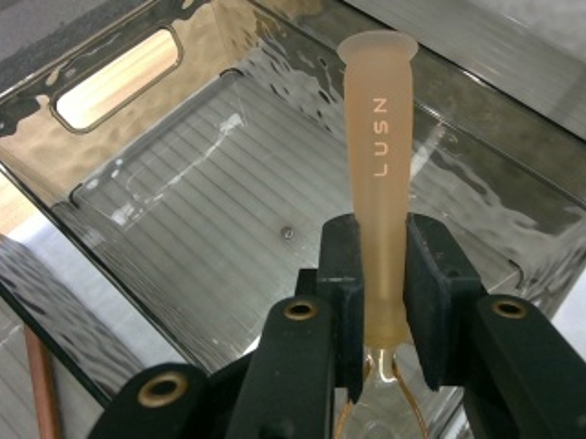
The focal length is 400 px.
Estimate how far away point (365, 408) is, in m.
0.204
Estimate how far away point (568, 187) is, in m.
0.208
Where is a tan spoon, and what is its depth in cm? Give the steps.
Pixel: (376, 52)
Edges: (377, 32), (377, 346)
Size in the image = 346 - 32 = 314 px
Actual size ≈ 7.2 cm
Distance from the camera = focal length × actual size / size in the image = 400 × 7.2 / 314 = 9.2 cm
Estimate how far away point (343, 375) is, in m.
0.075
